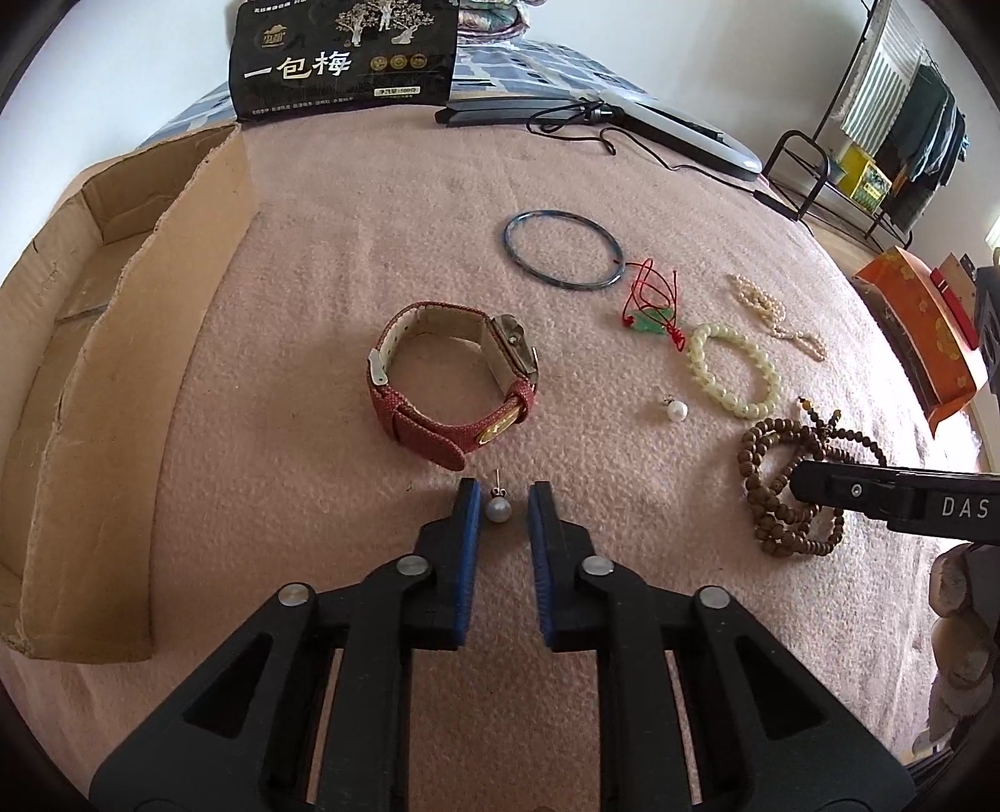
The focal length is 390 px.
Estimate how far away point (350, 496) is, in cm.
11.7
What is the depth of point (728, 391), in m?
0.166
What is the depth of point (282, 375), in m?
0.135
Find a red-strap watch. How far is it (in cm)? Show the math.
Location: (512, 359)
Edges: (384, 428), (517, 321)
Size in the image = sqrt((517 - 384)^2 + (428 - 321)^2) = 171 px
True size: about 6.0 cm
Depth = focal length * true size / size in the image = 390 * 6.0 / 171 = 13.7 cm
